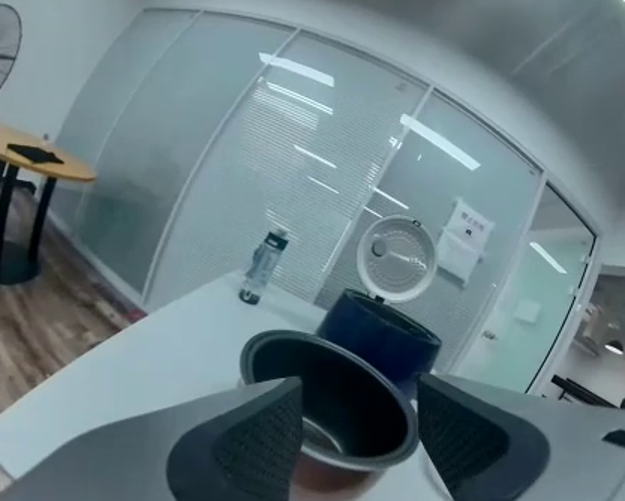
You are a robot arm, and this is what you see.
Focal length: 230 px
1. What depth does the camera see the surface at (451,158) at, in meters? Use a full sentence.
Measured from the camera, the surface at (451,158) is 1.28 m away.
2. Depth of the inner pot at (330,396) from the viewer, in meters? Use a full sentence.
Along the camera's viewing axis, the inner pot at (330,396) is 0.33 m out.
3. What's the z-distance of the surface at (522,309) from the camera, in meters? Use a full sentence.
In camera coordinates, the surface at (522,309) has a depth of 1.26 m.
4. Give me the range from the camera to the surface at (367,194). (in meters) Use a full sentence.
The z-distance from the camera to the surface at (367,194) is 1.34 m.
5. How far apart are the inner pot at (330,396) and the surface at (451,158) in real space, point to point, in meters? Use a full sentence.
A straight line from the inner pot at (330,396) to the surface at (451,158) would be 1.56 m long.
